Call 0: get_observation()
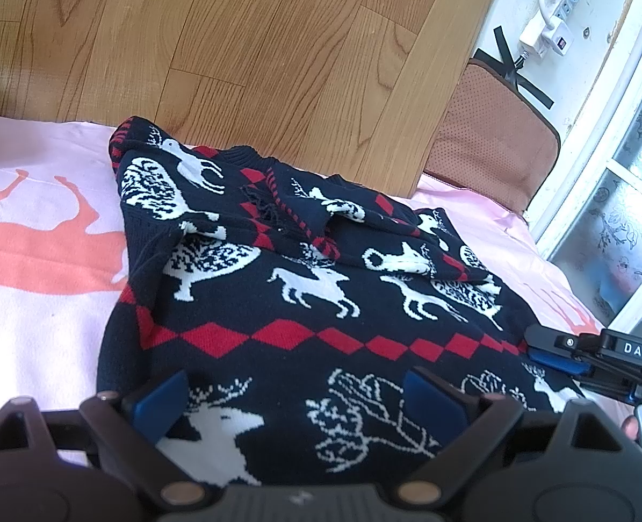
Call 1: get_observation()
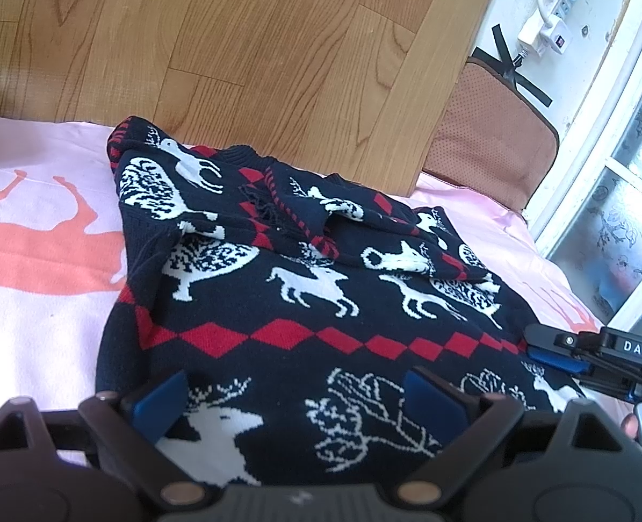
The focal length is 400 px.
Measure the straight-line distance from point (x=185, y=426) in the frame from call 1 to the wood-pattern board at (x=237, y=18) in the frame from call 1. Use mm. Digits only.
368
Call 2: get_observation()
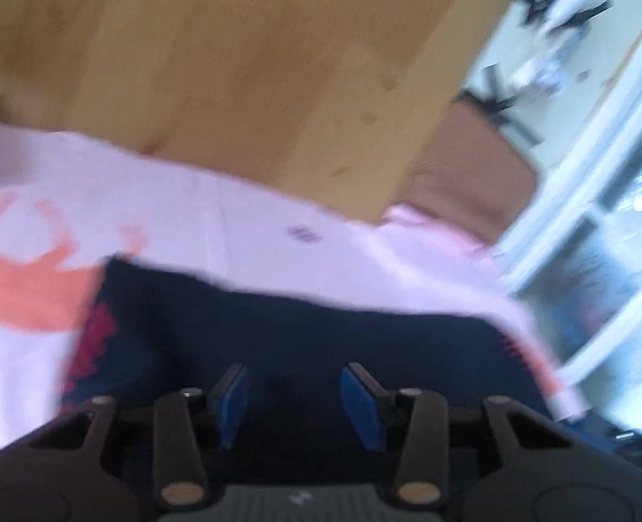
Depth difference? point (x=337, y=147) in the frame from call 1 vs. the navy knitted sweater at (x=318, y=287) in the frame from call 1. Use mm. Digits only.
250
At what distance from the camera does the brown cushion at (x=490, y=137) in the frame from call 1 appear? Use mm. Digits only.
546
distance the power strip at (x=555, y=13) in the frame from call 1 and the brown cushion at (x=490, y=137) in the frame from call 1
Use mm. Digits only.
230
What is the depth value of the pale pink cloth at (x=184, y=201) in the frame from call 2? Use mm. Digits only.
360
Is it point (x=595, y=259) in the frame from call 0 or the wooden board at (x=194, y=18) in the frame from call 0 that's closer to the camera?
wooden board at (x=194, y=18) in the frame from call 0
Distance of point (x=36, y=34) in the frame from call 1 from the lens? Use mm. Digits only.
254
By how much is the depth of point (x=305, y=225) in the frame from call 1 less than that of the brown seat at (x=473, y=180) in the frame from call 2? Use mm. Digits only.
320
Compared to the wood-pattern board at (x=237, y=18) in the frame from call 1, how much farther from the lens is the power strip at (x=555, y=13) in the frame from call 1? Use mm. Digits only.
80
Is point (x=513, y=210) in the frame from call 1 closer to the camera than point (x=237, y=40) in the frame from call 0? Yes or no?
No.
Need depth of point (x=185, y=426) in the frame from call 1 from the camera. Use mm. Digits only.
118
